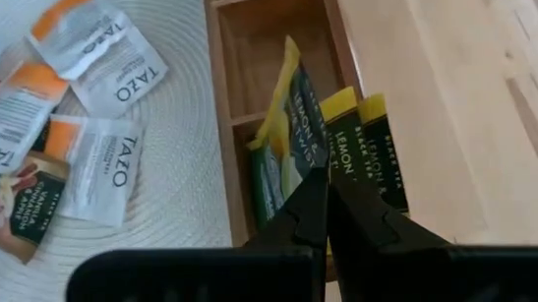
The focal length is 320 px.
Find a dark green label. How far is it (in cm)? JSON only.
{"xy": [36, 200], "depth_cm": 20.7}
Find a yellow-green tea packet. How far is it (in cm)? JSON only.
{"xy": [288, 145], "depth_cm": 13.5}
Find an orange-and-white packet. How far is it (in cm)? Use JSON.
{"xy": [26, 95], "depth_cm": 22.3}
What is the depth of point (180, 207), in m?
0.206
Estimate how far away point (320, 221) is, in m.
0.067
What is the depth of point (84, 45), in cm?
23.8
